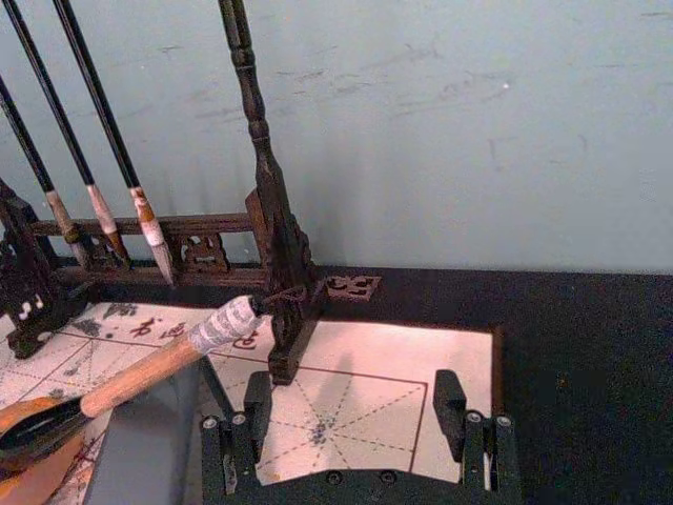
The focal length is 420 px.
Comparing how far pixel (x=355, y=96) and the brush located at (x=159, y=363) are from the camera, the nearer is the brush located at (x=159, y=363).
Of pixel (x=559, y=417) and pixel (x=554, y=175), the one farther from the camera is pixel (x=554, y=175).
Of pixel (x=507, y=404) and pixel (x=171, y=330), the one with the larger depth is pixel (x=171, y=330).
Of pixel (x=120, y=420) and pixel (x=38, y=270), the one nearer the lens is pixel (x=120, y=420).
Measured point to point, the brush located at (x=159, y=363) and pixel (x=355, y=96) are 25 cm apart.
